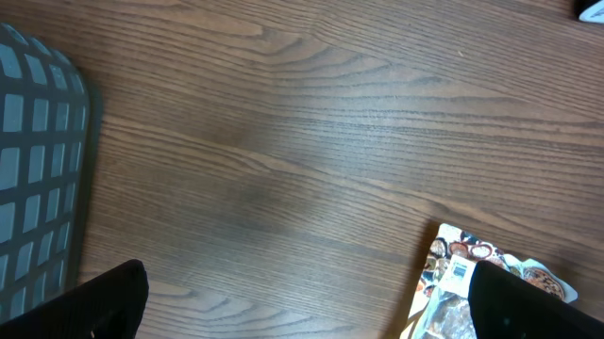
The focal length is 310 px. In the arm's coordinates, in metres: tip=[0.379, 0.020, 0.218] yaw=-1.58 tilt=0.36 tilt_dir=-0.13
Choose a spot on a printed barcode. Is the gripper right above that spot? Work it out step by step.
Printed barcode: at (460, 267)
Where the gripper would land: (292, 181)
Error right in the image ≈ 0.186 m
Error up in the image ≈ -0.093 m
Image right, in the arm's axes = (cos(yaw), sin(yaw)) = (cos(-1.58), sin(-1.58)) = (-0.009, -1.000)
Image up, in the arm's axes = (-sin(yaw), cos(yaw)) = (1.000, -0.009)
Move = error right × image right + error up × image up = 0.186 × (-0.009, -1.000) + (-0.093) × (1.000, -0.009) = (-0.095, -0.185) m
New position = tip + move = (0.379, 0.020) + (-0.095, -0.185) = (0.284, -0.165) m
Distance to move = √((-0.095)² + (-0.185)²) = 0.208 m
Lined up (within 0.02 m)? 0.208 ≥ 0.02, so no
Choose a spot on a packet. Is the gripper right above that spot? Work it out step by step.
Packet: at (439, 319)
Where the gripper would land: (292, 181)
Error right in the image ≈ 0.168 m
Error up in the image ≈ -0.156 m
Image right, in the arm's axes = (cos(yaw), sin(yaw)) = (cos(-1.58), sin(-1.58)) = (-0.009, -1.000)
Image up, in the arm's axes = (-sin(yaw), cos(yaw)) = (1.000, -0.009)
Move = error right × image right + error up × image up = 0.168 × (-0.009, -1.000) + (-0.156) × (1.000, -0.009) = (-0.158, -0.167) m
New position = tip + move = (0.379, 0.020) + (-0.158, -0.167) = (0.221, -0.147) m
Distance to move = √((-0.158)² + (-0.167)²) = 0.230 m
Lined up (within 0.02 m)? 0.230 ≥ 0.02, so no
